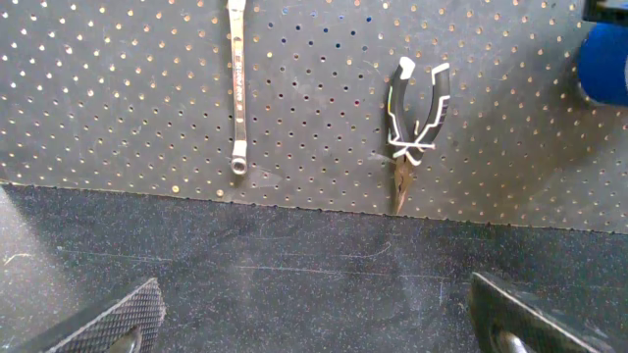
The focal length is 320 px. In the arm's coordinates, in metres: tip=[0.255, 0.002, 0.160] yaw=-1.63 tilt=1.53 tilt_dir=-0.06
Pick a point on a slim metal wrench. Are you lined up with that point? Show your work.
Slim metal wrench: at (235, 88)
Spot straight below the gripper: below the image
Error right in the image ≈ -0.085 m
Error up in the image ≈ 0.242 m
Image right, in the arm's axes = (cos(yaw), sin(yaw)) = (cos(-1.63), sin(-1.63)) = (-0.059, -0.998)
Image up, in the arm's axes = (-sin(yaw), cos(yaw)) = (0.998, -0.059)
Move = error right × image right + error up × image up = -0.085 × (-0.059, -0.998) + 0.242 × (0.998, -0.059) = (0.247, 0.071) m
Target = tip + move = (0.255, 0.002) + (0.247, 0.071) = (0.502, 0.073) m
Distance to move = √(0.247² + 0.071²) = 0.257 m
Lined up (within 0.02 m)? 0.257 ≥ 0.02, so no
